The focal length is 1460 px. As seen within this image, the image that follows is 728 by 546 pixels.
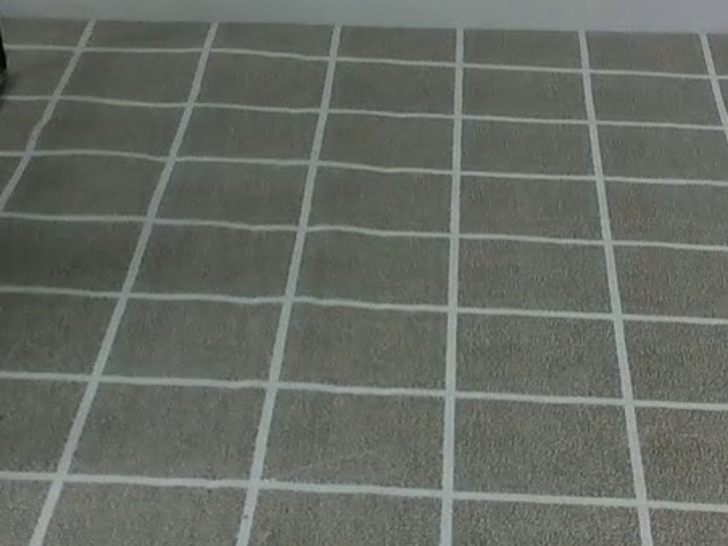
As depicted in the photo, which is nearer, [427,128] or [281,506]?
[281,506]

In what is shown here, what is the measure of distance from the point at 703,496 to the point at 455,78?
0.240m

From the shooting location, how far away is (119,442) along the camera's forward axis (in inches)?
14.81

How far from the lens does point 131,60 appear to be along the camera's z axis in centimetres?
56.5

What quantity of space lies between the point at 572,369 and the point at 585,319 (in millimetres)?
25

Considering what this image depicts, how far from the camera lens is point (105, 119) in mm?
524

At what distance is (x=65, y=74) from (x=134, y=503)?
0.799ft

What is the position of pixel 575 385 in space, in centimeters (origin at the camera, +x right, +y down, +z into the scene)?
(5.8, 3.1, 39.6)

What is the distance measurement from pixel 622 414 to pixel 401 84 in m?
0.203

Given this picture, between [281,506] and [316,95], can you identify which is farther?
[316,95]

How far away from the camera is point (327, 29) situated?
0.590 meters

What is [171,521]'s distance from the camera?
1.153 feet

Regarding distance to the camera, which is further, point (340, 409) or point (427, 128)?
point (427, 128)

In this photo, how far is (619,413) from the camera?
38.6 cm

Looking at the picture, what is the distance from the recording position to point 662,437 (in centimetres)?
37.9

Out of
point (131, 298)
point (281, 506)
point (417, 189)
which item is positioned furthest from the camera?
point (417, 189)

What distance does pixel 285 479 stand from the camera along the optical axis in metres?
0.363

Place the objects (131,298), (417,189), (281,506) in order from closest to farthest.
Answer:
1. (281,506)
2. (131,298)
3. (417,189)

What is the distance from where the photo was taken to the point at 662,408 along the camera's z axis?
390mm

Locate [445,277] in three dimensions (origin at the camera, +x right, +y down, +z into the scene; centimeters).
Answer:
(2.5, 0.1, 43.9)

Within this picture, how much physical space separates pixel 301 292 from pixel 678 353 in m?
0.111

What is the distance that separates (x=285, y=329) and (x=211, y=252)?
0.048 m

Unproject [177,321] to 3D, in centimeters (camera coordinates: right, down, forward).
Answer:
(-5.3, 1.4, 42.0)
